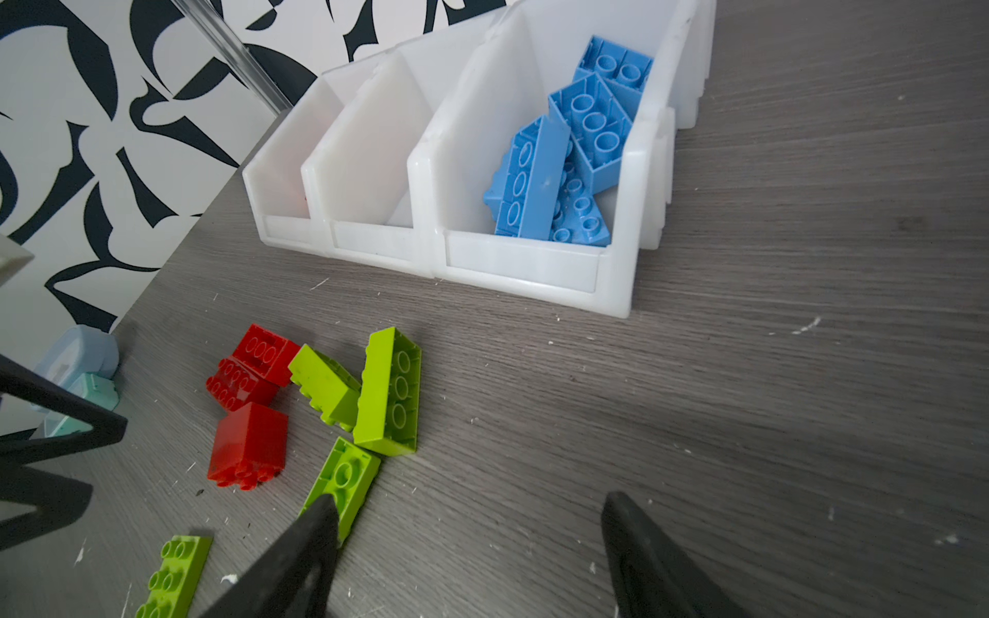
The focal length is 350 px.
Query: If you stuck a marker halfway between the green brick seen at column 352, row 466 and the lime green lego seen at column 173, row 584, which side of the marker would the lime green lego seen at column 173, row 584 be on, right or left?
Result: left
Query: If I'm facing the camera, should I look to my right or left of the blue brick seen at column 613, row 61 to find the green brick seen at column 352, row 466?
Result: right
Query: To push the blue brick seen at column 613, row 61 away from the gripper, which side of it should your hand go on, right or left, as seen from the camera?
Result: left
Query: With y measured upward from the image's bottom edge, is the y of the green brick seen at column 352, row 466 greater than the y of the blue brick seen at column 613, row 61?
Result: no
